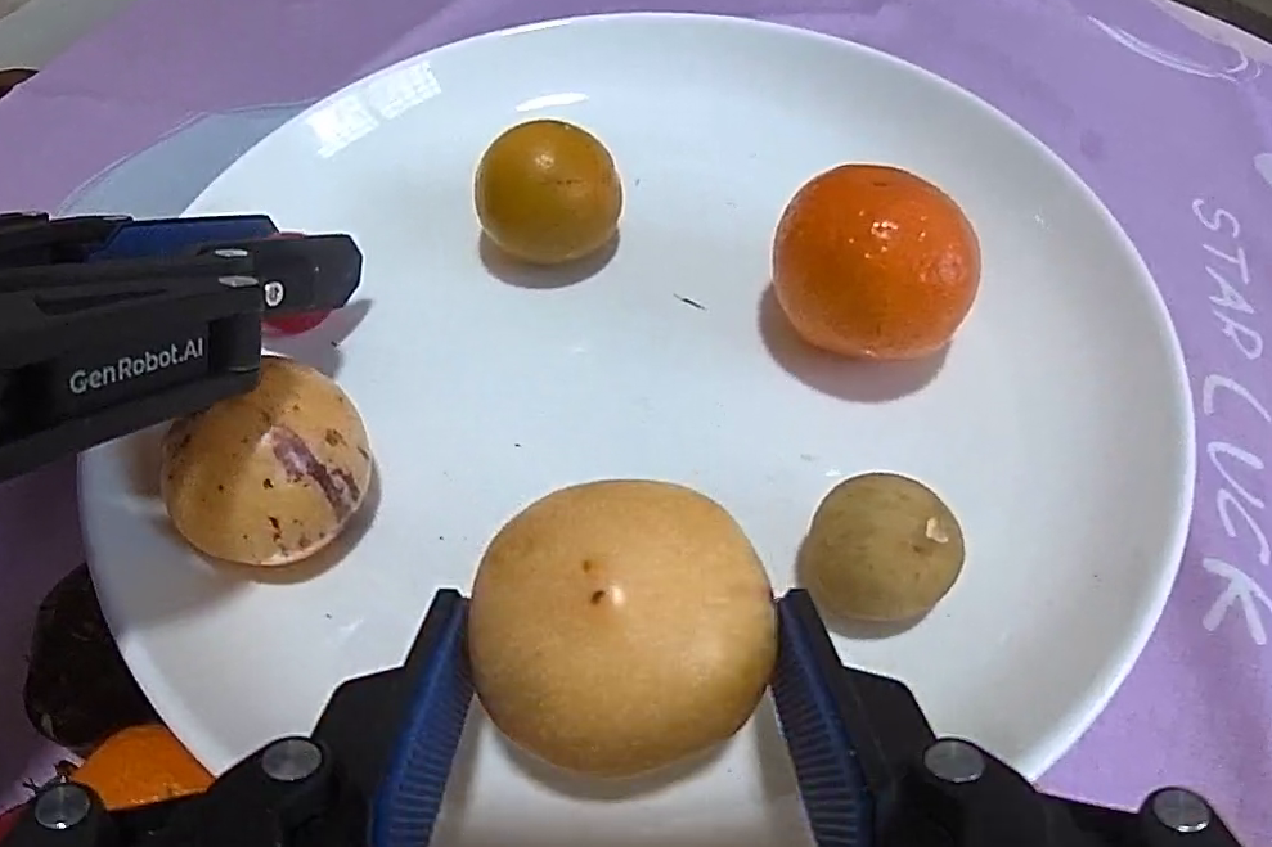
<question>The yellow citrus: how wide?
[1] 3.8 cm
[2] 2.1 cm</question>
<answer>[1]</answer>
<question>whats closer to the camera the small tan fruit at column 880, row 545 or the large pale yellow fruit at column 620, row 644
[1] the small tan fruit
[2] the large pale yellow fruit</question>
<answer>[2]</answer>
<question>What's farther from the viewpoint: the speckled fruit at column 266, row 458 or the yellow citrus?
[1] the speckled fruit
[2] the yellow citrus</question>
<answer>[2]</answer>
